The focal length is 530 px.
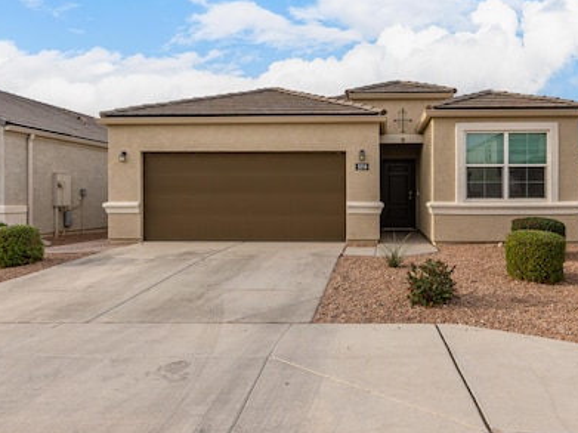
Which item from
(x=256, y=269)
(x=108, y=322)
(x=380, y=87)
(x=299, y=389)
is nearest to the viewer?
(x=299, y=389)

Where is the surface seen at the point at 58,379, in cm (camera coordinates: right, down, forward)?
(-202, 144, 510)

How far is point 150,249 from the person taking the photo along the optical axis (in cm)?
1314

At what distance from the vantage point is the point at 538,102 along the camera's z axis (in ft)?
40.2

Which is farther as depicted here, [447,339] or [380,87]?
[380,87]

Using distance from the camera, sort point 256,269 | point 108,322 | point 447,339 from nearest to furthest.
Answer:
point 447,339 < point 108,322 < point 256,269

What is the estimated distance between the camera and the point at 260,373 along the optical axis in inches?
196

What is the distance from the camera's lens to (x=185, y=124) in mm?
14184

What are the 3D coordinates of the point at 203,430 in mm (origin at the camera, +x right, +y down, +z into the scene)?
(-596, 1533, 3977)

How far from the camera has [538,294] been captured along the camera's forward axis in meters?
7.38

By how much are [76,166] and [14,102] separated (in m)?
3.88

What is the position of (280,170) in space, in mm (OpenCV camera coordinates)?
(-199, -1208, 13957)

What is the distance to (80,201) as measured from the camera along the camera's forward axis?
18.7 meters

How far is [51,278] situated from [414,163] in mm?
11439

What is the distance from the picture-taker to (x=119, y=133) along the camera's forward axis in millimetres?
14422

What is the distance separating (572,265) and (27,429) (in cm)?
911

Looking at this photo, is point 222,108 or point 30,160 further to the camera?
point 30,160

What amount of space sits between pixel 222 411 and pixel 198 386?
579 millimetres

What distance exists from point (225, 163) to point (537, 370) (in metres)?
10.7

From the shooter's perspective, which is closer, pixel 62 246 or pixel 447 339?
pixel 447 339

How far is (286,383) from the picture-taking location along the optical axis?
468 cm

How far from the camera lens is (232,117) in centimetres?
1378

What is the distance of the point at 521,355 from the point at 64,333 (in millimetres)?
5118
